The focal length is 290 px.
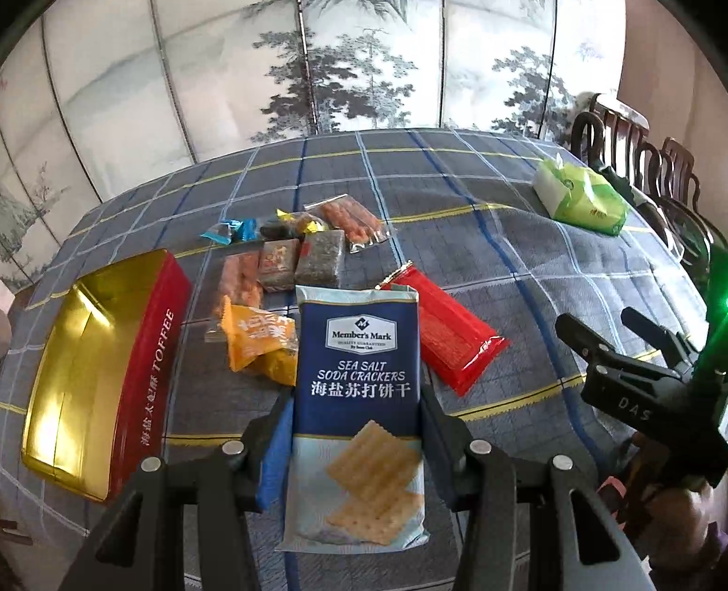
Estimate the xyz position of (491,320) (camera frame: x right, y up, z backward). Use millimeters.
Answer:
(107, -20, -224)

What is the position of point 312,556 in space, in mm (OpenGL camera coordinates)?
(-29, -154, -116)

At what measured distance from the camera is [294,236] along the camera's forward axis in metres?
0.275

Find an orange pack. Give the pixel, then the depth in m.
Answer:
[262,343], 0.180 m

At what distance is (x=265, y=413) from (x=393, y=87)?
1.085m

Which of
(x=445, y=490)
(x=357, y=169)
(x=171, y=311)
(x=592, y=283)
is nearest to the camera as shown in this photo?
(x=445, y=490)

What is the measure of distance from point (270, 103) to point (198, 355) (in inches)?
37.42

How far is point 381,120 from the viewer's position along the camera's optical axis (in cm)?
93.9

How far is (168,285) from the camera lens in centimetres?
22.1

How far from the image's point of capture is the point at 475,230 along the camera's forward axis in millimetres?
300

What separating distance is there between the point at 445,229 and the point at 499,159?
28.0 centimetres

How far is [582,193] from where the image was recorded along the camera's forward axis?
28.3 cm

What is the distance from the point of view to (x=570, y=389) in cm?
17.5

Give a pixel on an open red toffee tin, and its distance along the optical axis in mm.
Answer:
(150, 366), 173 mm

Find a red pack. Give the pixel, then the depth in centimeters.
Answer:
(450, 338), 20.1 centimeters

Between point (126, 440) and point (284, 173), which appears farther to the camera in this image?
point (284, 173)

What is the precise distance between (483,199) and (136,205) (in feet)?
2.066

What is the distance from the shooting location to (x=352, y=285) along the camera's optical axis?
0.255m

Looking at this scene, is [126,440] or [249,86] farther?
[249,86]

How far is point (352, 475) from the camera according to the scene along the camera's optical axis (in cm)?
9.0
